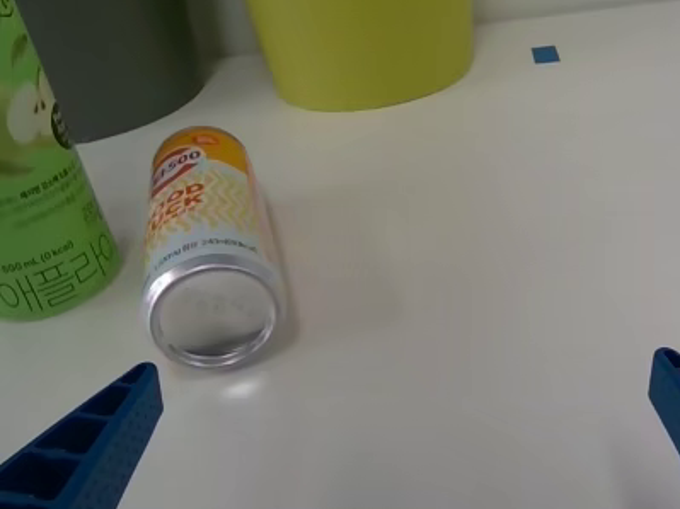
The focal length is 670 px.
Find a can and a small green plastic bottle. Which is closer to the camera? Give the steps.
Can: at (213, 276), depth ~ 23.7 cm
Small green plastic bottle: at (55, 242), depth ~ 29.3 cm
Comparison: 23.7 < 29.3
Answer: can
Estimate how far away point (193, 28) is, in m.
0.558
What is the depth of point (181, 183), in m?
0.290
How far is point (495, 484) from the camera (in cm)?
20.1
